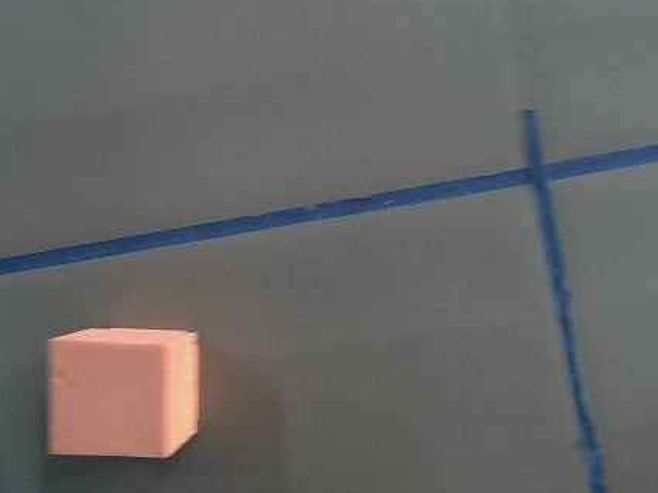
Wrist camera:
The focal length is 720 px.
Operator: Depth reading at the spot at pixel (x=249, y=409)? Tell me briefly.
Robot: Looks like 42.5 centimeters.
Operator: Quick one: depth of the spot at pixel (x=641, y=461)? Tell me briefly.
Robot: Roughly 41.4 centimeters from the viewpoint.
Operator: What is the depth value of the spot at pixel (x=557, y=304)? Tell me briefly.
Robot: 41.6 centimeters, roughly.
Operator: camera to the spot at pixel (x=100, y=160) distance pls
Tell me briefly.
Robot: That's 42.8 centimeters.
Operator: How far are the spot at pixel (x=249, y=409) and the spot at pixel (x=290, y=406) from each other? Tell me briefly.
Robot: About 2.4 centimeters.
Operator: At what distance from the camera does the spot at pixel (x=171, y=164) appear? Tell me briefly.
Robot: Approximately 42.6 centimeters.
Operator: How far are the spot at pixel (x=557, y=304) and the spot at pixel (x=92, y=216) from each other? Tell me briefly.
Robot: Around 27.6 centimeters, point to point.
Operator: How far does the camera sit from the spot at pixel (x=92, y=216)? Tell me briefly.
Robot: Somewhere near 42.9 centimeters.
